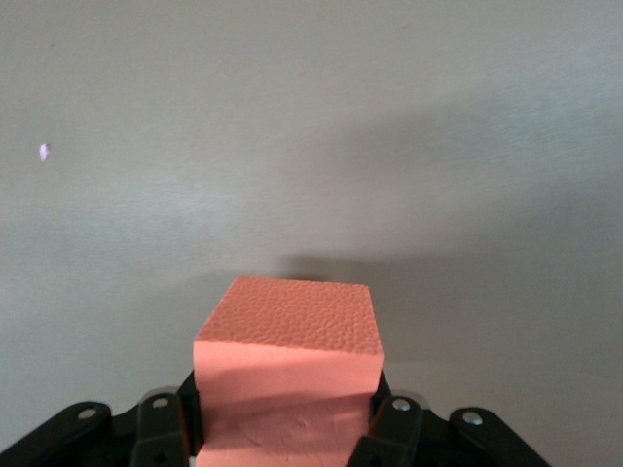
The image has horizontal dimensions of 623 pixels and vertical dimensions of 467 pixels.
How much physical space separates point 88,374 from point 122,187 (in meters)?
0.12

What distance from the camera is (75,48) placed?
0.20m

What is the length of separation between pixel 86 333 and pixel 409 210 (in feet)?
0.68

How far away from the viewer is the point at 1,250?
226 mm

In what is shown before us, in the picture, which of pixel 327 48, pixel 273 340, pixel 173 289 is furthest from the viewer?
pixel 173 289

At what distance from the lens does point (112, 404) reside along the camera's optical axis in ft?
0.78

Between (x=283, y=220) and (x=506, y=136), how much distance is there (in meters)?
0.13

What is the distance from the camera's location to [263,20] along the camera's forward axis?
7.68 inches

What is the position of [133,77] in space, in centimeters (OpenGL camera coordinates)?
(-9.9, 8.8, -20.4)

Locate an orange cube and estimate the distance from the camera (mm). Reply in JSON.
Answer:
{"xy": [287, 375], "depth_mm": 118}

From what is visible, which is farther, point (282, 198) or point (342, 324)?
point (282, 198)

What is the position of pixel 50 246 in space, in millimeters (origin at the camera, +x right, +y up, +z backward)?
(-158, -5, -223)

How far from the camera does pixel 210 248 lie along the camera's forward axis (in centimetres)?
21.7

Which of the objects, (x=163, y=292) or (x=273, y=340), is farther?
(x=163, y=292)

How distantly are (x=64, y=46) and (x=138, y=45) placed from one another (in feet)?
0.14

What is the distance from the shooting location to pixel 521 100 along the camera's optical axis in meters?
0.19

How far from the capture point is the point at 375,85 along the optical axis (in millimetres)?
197

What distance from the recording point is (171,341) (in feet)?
0.75
